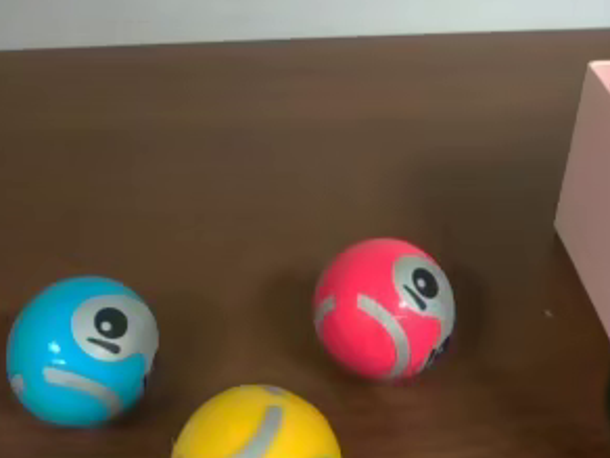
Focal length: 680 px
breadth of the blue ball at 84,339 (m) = 0.055
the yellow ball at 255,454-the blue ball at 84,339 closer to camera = yellow ball
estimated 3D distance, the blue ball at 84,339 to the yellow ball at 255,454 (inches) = 3.2
